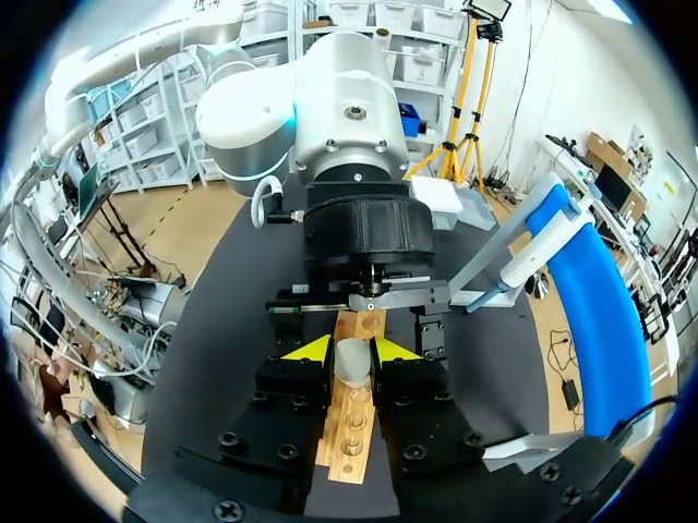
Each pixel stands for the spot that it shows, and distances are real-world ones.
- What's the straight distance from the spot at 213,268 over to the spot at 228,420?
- 30.3 centimeters
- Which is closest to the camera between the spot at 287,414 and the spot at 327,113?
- the spot at 287,414
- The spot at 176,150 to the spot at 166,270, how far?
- 130.7 centimeters
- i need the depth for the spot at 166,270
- 132.7 centimeters
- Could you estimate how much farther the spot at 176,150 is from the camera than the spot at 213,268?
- 125.2 centimeters
